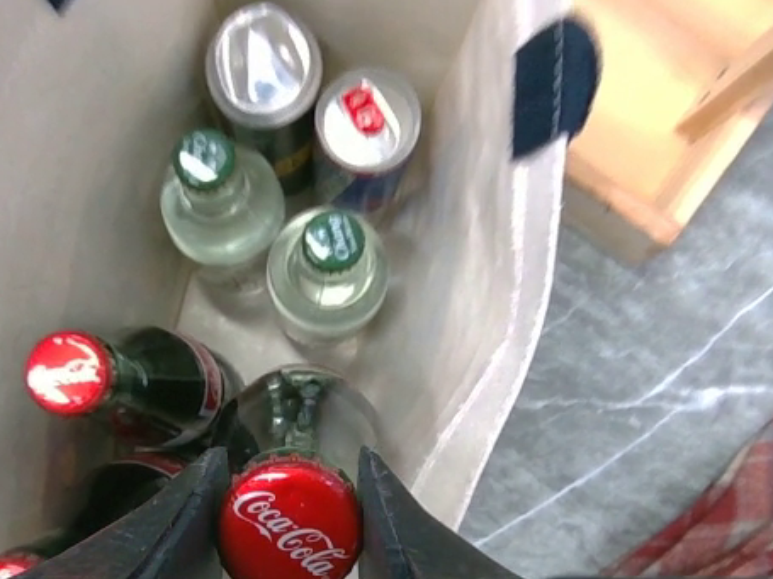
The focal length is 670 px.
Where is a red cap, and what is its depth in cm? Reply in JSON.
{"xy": [289, 517], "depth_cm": 10.2}
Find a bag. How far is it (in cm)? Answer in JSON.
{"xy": [39, 236], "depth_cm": 25.8}
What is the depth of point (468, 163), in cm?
28.1
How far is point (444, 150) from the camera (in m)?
0.32
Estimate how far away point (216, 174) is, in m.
0.29
